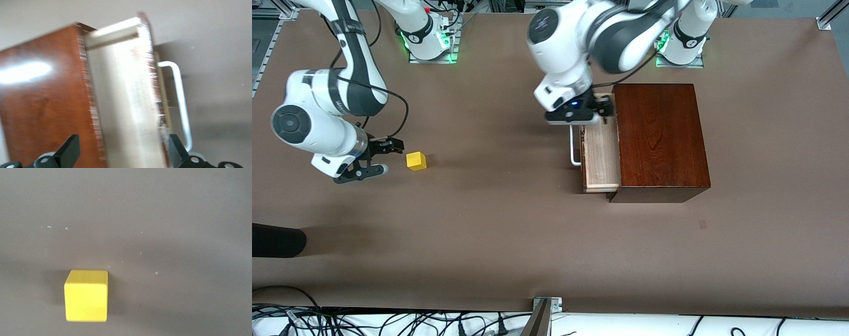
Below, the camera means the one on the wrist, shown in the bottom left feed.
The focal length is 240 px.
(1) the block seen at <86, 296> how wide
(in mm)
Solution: 51 millimetres
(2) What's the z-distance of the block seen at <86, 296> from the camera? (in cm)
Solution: 28.3 centimetres
